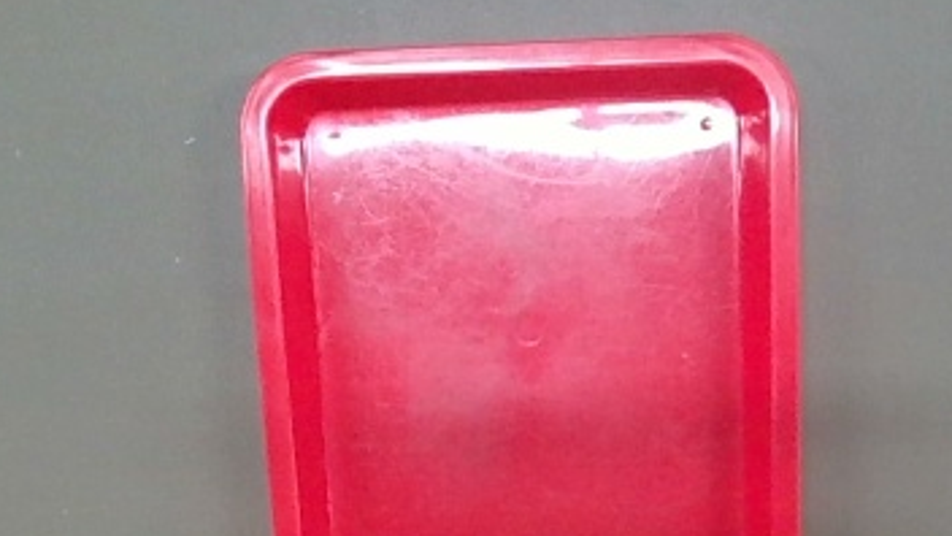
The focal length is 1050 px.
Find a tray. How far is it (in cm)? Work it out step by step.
Position in the image: (528, 374)
Endpoints: (263, 391), (801, 367)
Size in pixels = √((801 - 263)² + (391 - 367)²) = 539 px
Physical size ≈ 26.5 cm
Depth = focal length · physical size / size in pixels = 1050 · 26.5 / 539 = 51.6 cm
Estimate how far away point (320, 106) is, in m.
0.51
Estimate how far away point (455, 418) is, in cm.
54.5
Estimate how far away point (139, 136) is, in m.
0.53
